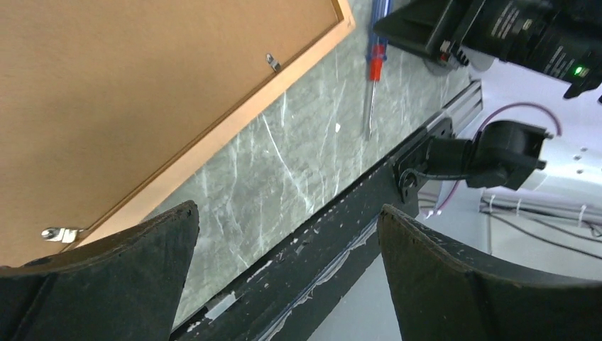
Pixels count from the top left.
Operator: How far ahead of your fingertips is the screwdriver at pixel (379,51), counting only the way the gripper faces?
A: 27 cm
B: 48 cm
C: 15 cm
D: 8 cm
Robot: A
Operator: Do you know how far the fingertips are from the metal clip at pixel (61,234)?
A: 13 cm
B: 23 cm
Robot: A
